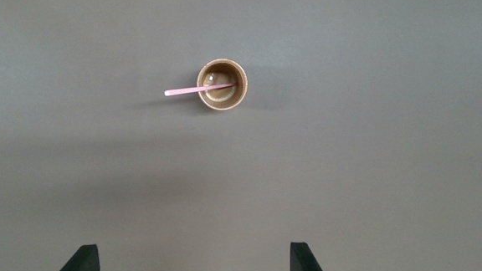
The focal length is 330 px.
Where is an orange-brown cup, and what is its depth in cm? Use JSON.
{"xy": [223, 70], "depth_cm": 60.4}
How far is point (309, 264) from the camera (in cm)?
12.5
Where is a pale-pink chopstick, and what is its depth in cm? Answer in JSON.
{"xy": [170, 92], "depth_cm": 61.8}
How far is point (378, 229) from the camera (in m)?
0.675
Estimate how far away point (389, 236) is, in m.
0.677
